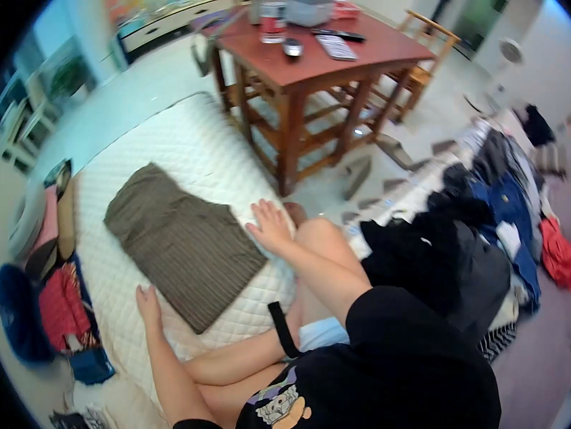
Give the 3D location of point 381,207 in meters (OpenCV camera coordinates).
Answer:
(0.289, -0.023, 0.621)

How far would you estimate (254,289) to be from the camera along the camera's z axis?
1.679ft

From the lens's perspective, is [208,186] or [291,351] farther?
[208,186]

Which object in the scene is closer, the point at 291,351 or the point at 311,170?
the point at 291,351

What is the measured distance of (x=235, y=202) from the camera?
0.57 m

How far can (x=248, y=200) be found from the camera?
58.4 cm

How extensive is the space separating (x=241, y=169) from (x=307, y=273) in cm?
34.9

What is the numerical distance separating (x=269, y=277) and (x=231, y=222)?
0.17 m

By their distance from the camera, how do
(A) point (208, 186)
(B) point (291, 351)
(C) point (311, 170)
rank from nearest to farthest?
(B) point (291, 351)
(A) point (208, 186)
(C) point (311, 170)

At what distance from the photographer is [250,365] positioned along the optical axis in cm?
42.2

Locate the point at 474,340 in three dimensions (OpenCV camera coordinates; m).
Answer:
(0.481, 0.327, 0.332)

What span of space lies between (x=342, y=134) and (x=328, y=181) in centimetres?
25.3

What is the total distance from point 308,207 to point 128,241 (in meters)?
0.80

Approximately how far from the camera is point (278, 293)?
518 millimetres

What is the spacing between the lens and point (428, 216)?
535 millimetres

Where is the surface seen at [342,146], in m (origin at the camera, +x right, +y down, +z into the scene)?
(0.256, -0.314, 0.950)

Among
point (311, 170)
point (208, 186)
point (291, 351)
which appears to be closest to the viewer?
point (291, 351)

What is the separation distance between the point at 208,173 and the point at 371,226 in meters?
0.48

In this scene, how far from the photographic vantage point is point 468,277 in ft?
1.26

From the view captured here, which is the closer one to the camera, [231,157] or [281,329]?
[281,329]

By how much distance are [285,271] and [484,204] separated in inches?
26.94

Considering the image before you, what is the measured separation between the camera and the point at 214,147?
627 mm

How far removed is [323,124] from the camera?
3.919ft
